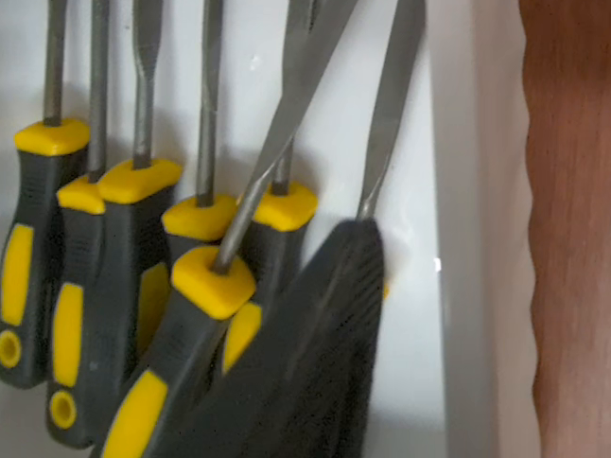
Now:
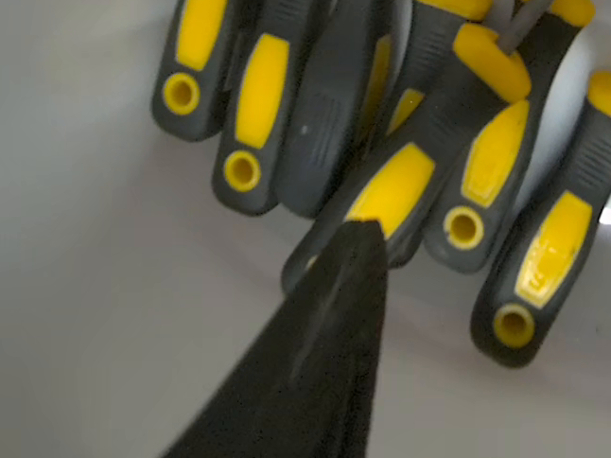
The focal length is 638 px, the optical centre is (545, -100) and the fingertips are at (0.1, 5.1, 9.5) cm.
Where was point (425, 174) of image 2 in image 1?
[158, 402]
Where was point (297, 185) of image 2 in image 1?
[96, 415]
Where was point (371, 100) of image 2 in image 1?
[152, 323]
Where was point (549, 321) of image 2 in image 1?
out of view
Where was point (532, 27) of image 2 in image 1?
[243, 238]
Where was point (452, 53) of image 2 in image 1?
[172, 286]
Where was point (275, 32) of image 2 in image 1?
[73, 280]
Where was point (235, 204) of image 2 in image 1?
[64, 440]
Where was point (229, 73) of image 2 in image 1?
[44, 323]
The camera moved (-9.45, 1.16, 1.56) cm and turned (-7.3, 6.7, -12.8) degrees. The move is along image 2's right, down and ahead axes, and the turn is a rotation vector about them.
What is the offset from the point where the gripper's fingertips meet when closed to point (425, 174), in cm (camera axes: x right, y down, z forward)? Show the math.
In image 1: (158, 402)
Lens distortion: small
Corrected for the turn = (158, 402) rotated by (7.3, -6.7, 12.8) degrees = (-11, 216)
Parallax in x = -11 - 425 = -436 px
Pixels from centre = -11 - 545 = -556 px
Depth = (focal length * move right - pixels from centre * move ahead) / parallax = (638 * (-9.45) - (-556) * 1.56) / (-436) = (-6029.1 - (-867.36)) / (-436) = -5161.74 / (-436) = 11.8 cm
Right of the camera ≈ -2.2 cm
Down from the camera ≈ 4.7 cm
Offset = (right, down, depth) - fingertips = (-2.2, 4.7, 11.8) - (0.1, 5.1, 9.5) = (-2.3, -0.4, 2.3) cm
Would closing now pinch that exact spot? no
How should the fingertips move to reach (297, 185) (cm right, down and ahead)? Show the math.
In image 1: (96, 415)
Lens distortion: small
Corrected for the turn = (96, 415) rotated by (7.3, -6.7, 12.8) degrees = (-81, 219)
Parallax in x = -81 - 297 = -378 px
Pixels from centre = -81 - 545 = -626 px
Depth = (focal length * move right - pixels from centre * move ahead) / parallax = (638 * (-9.45) - (-626) * 1.56) / (-378) = (-6029.1 - (-976.56)) / (-378) = -5052.54 / (-378) = 13.4 cm
Right of the camera ≈ -5.2 cm
Down from the camera ≈ 5.6 cm
Offset = (right, down, depth) - fingertips = (-5.2, 5.6, 13.4) - (0.1, 5.1, 9.5) = (-5.3, 0.5, 3.9) cm
Would closing now pinch that exact spot? no
